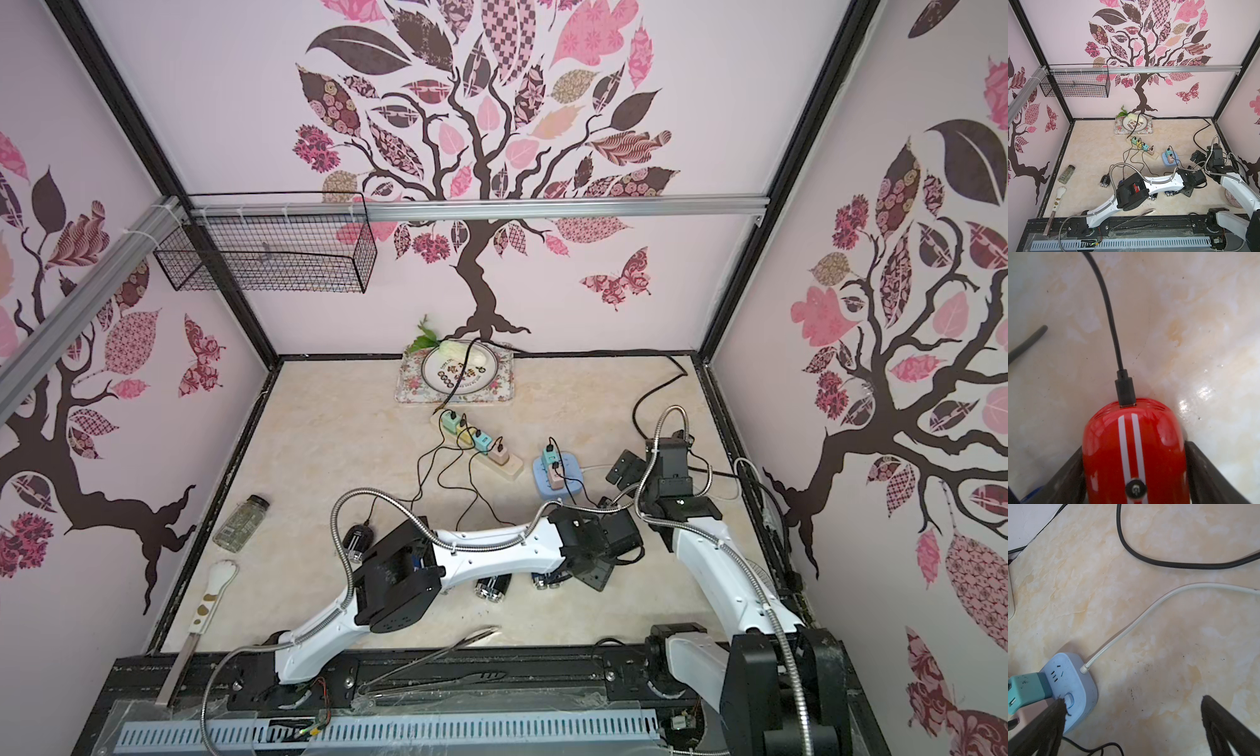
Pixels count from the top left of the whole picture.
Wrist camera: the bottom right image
Please report the left/right offset of the teal charger @ (1026, 692) from the gripper. (Unit: inches) Return JSON. Count right as positive.
Answer: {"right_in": -5.5}
How far forward is the teal charger @ (1026, 692), measured from the fingertips along where the gripper points? (Unit: inches) Return JSON.
Answer: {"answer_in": 2.5}
Please estimate how far the blue power cube @ (1072, 689) lies ahead of the gripper tips along its pointing axis. (Unit: inches) Return JSON.
Answer: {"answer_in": 3.1}
